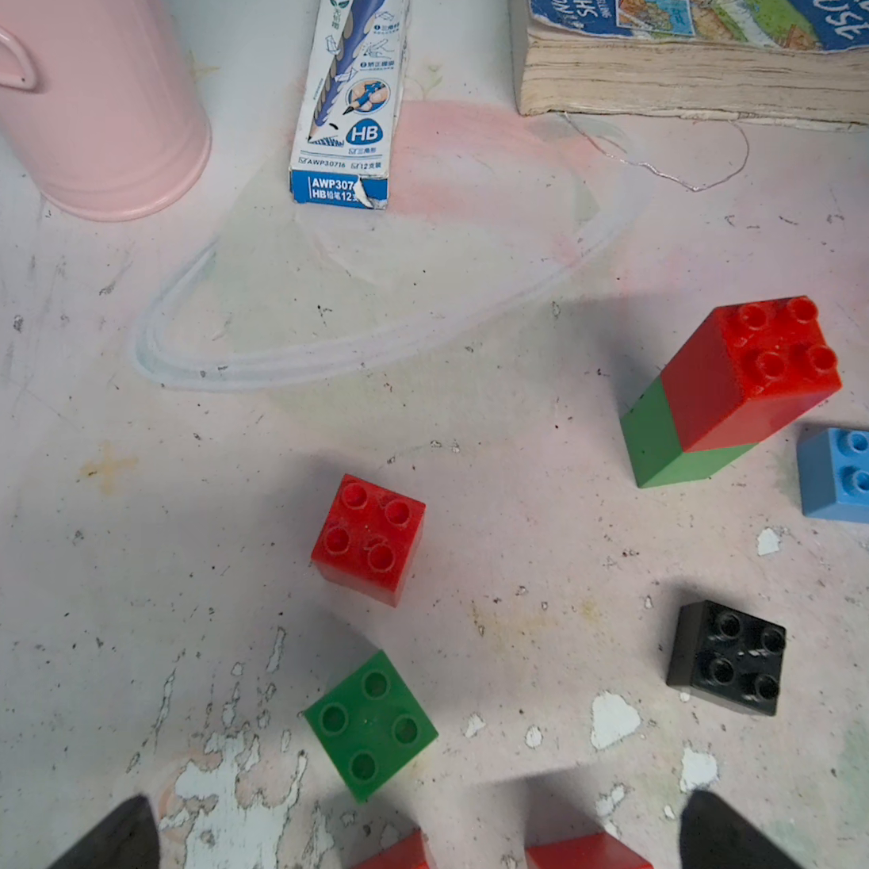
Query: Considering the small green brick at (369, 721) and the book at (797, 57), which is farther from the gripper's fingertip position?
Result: The book.
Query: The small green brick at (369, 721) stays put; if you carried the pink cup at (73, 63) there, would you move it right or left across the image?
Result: Right.
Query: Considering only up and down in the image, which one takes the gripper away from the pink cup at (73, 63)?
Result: Down.
